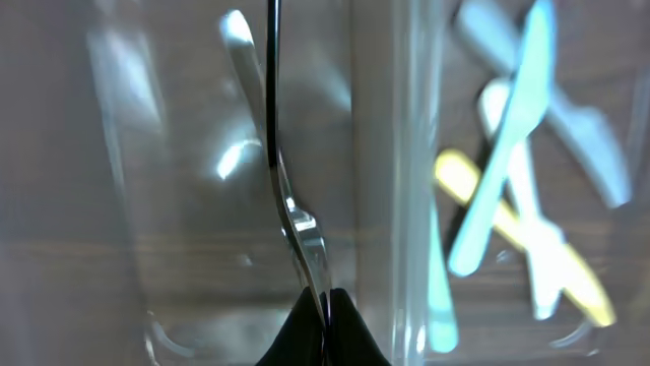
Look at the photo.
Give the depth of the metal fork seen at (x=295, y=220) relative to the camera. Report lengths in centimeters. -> Somewhere near 23.0 cm.
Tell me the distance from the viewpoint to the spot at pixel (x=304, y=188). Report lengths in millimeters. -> Maybe 225 mm.
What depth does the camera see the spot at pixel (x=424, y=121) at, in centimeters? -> That's 21.3 cm.
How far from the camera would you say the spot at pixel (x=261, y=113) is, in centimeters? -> The camera is 21.4 cm from the spot at pixel (x=261, y=113).
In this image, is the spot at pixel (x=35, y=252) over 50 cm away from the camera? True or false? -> false
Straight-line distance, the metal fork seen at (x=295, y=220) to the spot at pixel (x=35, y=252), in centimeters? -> Just about 18.7 cm.
